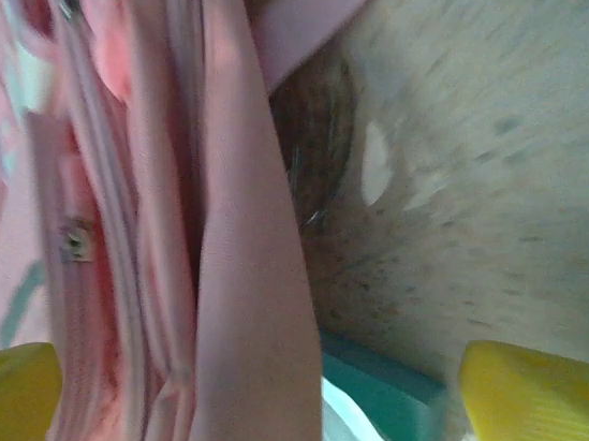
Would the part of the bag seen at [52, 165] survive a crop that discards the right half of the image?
Yes
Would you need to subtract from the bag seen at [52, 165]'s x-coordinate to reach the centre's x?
No
